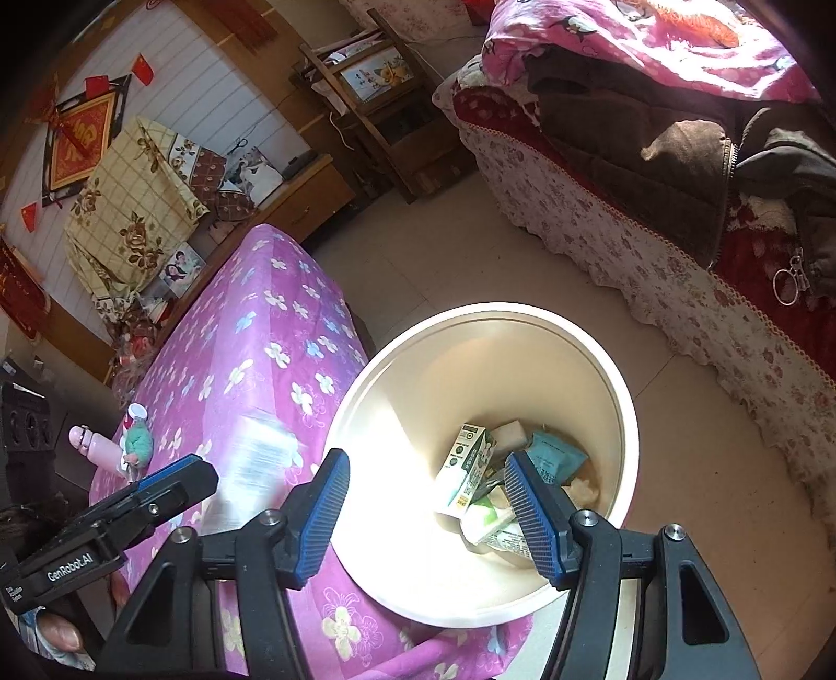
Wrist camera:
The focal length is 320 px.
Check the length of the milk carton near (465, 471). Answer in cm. 12 cm
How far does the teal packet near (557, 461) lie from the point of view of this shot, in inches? 15 in
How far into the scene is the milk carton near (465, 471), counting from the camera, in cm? 38 cm
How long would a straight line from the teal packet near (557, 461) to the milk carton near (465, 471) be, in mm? 123 mm
